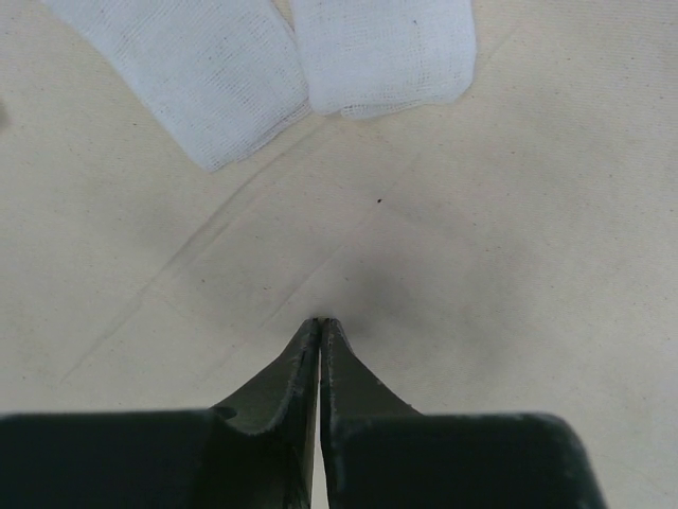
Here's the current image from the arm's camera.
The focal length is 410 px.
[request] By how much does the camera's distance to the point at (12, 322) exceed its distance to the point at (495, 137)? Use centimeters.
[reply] 3.4 centimeters.
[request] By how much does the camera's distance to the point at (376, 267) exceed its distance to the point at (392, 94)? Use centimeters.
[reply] 2.1 centimeters.
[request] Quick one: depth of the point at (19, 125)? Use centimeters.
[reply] 12.9 centimeters.
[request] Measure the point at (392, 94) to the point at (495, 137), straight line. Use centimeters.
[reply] 3.3 centimeters.
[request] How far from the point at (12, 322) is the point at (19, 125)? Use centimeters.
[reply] 7.6 centimeters.
